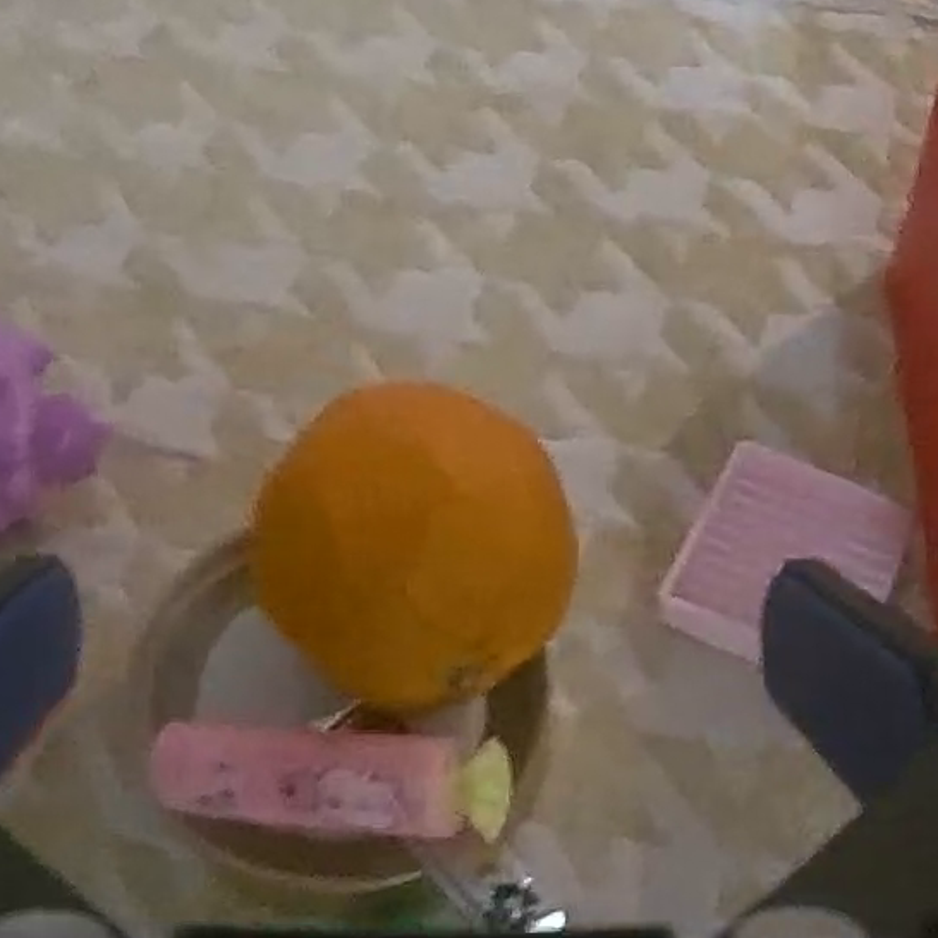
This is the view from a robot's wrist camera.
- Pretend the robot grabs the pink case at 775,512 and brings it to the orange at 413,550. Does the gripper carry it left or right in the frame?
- left
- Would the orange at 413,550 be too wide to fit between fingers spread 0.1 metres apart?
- no
